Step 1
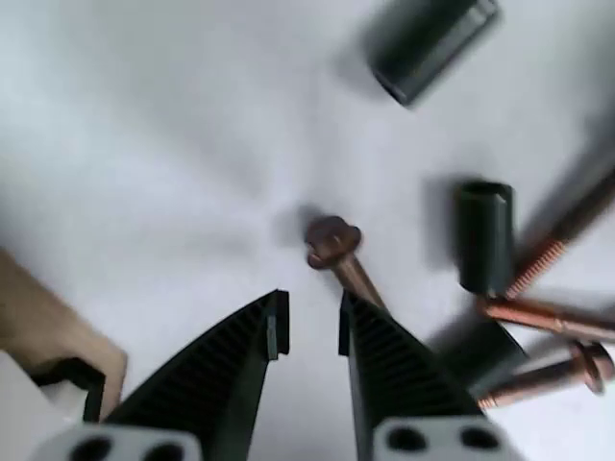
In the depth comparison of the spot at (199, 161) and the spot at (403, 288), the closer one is the spot at (199, 161).
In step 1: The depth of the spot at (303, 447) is 197 mm.
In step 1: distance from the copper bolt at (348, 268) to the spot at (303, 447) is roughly 99 mm
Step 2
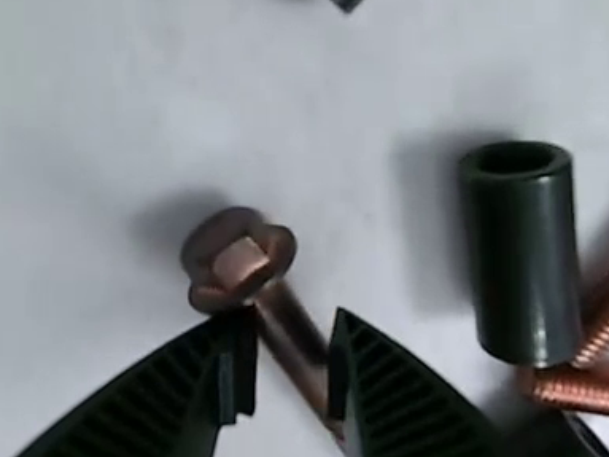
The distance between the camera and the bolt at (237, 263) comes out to 126 mm.
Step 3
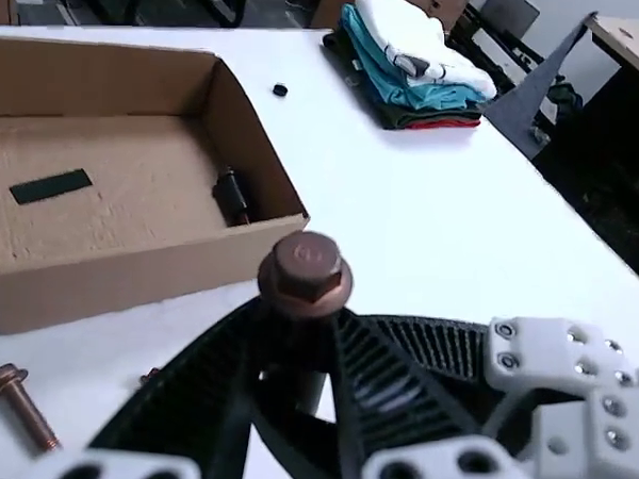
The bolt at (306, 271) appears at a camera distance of 111 mm.
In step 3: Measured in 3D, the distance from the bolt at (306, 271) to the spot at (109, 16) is 2313 mm.
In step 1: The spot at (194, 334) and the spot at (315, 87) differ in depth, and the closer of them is the spot at (315, 87).
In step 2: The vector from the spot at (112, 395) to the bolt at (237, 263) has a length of 33 mm.
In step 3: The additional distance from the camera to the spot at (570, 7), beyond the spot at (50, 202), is 2137 mm.
